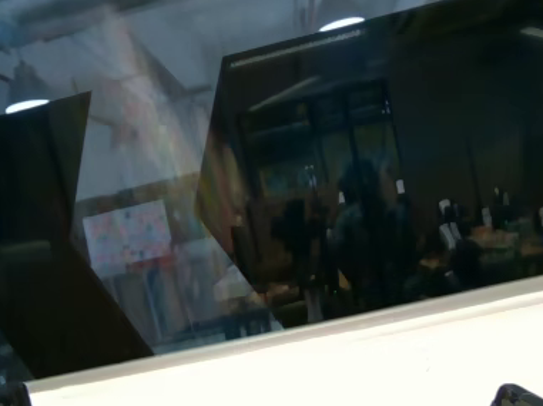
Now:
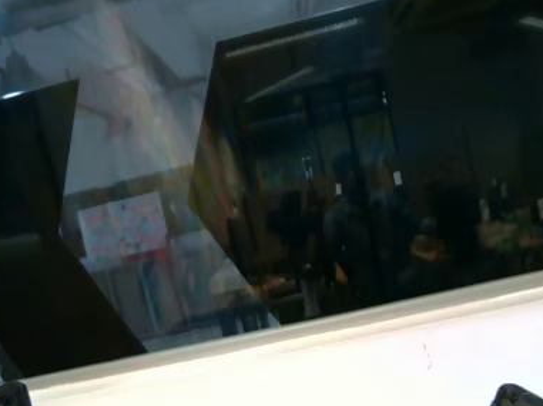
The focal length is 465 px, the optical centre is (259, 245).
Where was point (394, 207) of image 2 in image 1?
[396, 215]
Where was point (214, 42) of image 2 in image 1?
[221, 54]
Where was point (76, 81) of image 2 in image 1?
[88, 93]
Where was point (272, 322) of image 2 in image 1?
[275, 326]
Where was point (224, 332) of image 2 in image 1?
[227, 336]
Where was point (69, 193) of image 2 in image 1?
[78, 200]
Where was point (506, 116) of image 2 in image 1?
[508, 125]
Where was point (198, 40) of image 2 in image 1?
[203, 50]
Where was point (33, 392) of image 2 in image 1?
[39, 393]
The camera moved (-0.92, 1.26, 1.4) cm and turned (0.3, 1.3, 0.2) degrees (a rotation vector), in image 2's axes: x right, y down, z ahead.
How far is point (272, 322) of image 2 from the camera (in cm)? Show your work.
Match in image 1: (275, 326)
Lens distortion: small
With the camera's turn undone = (275, 326) rotated by (-0.3, -1.3, -0.2) degrees = (265, 328)
Disparity in x = 265 − 272 = -7 px, too small to triangulate
Depth by eye ≈ 65.9 cm
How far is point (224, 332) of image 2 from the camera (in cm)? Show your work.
Match in image 1: (227, 336)
Lens distortion: small
With the camera's turn undone = (227, 336) rotated by (-0.3, -1.3, -0.2) degrees = (217, 339)
Disparity in x = 217 − 224 = -7 px, too small to triangulate
Depth by eye ≈ 66.4 cm
